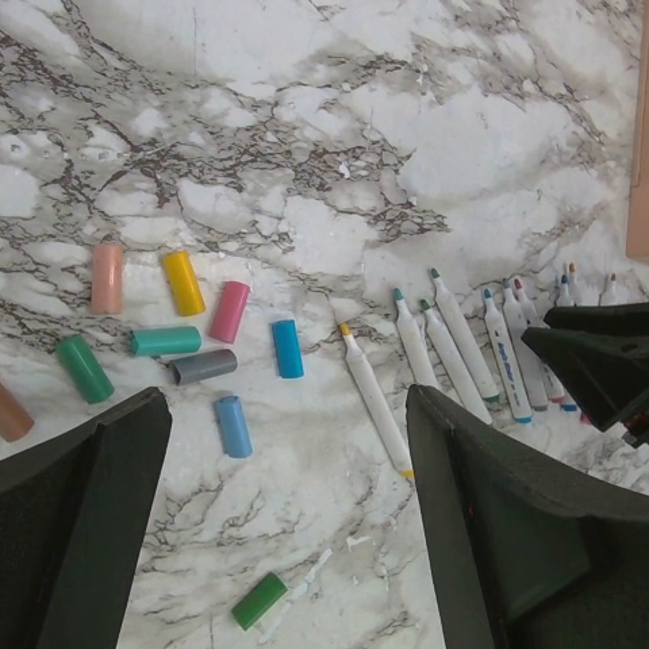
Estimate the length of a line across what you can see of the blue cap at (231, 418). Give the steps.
Actual span ≈ 3.2 cm
Endpoints: (226, 396), (240, 457)
Span in the image = sqrt((240 - 226)^2 + (457 - 396)^2) = 63 px
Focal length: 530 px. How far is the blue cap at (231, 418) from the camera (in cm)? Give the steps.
Depth = focal length * actual span / span in the image = 530 * 3.2 / 63 = 26.9 cm
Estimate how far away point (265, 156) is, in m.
0.276
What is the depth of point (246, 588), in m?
0.288
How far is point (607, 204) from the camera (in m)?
0.457
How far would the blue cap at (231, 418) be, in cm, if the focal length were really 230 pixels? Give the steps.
Depth = focal length * actual span / span in the image = 230 * 3.2 / 63 = 11.7 cm
